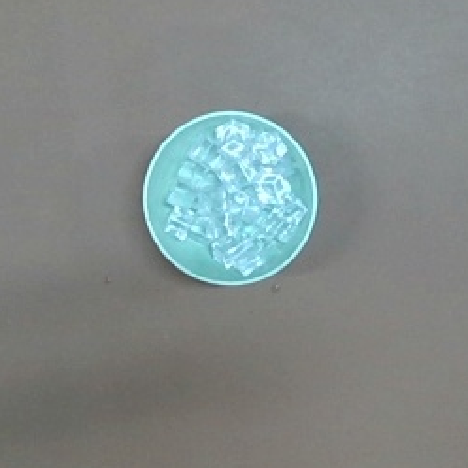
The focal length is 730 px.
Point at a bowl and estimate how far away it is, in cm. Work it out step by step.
Position in the image: (163, 217)
Opposite edges: (142, 199), (319, 199)
Size in the image = 319 - 142 = 177 px
Real size ≈ 13.8 cm
Depth = focal length * real size / size in the image = 730 * 13.8 / 177 = 56.9 cm
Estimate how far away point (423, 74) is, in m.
0.60
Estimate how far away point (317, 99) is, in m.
0.61
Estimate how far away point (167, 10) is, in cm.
59.6
